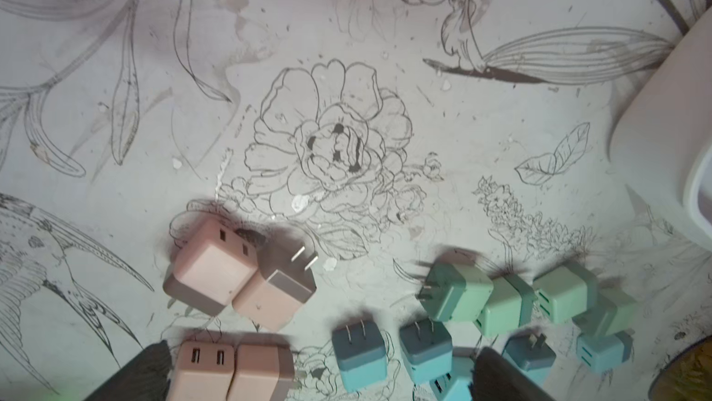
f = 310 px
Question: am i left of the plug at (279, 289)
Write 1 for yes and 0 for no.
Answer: 0

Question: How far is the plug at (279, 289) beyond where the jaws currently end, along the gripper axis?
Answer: 9.2 cm

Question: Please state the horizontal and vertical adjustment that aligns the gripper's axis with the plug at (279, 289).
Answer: 2.8 cm left; 5.8 cm down

